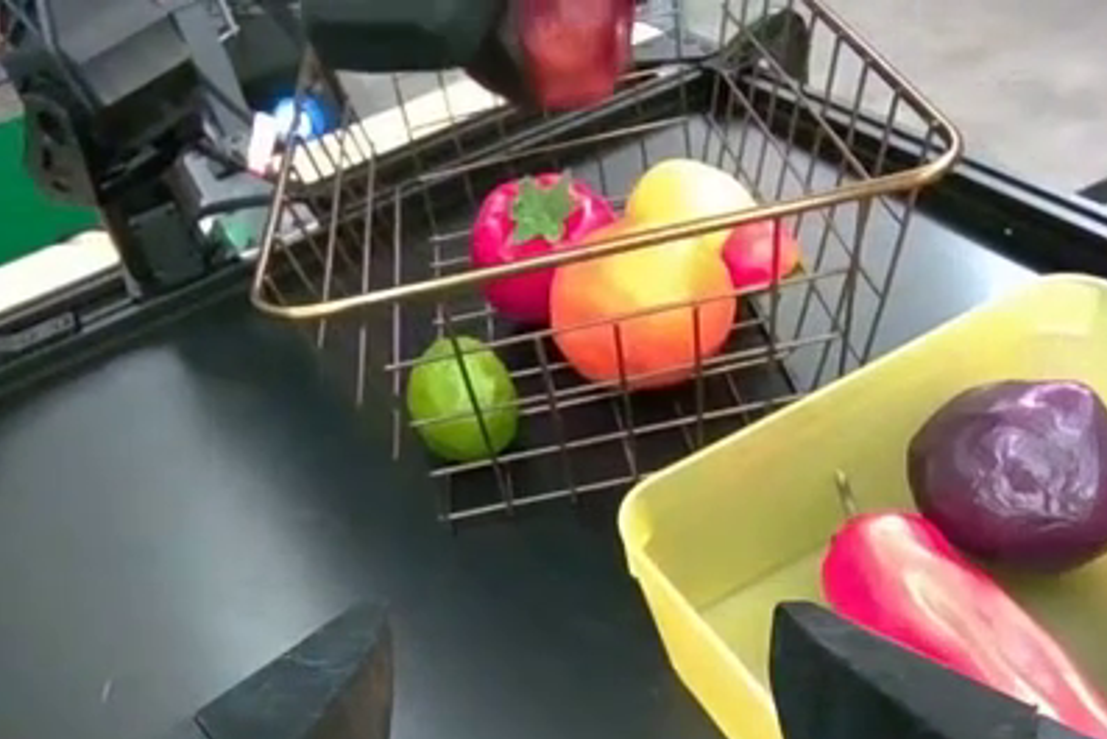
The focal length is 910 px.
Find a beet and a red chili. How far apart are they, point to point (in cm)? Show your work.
Beet: at (1030, 478), depth ≈ 26.6 cm
Red chili: at (899, 581), depth ≈ 27.1 cm
Offset across the image ≈ 4.8 cm
Depth offset = 27.1 - 26.6 = 0.5 cm
Straight-line distance = sqrt(offset across the image^2 + depth offset^2) = sqrt(4.8^2 + 0.5^2) = 4.8 cm
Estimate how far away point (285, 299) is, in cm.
52.8
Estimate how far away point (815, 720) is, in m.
0.096
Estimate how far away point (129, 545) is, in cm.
40.1
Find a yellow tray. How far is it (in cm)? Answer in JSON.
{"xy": [731, 517], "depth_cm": 29.6}
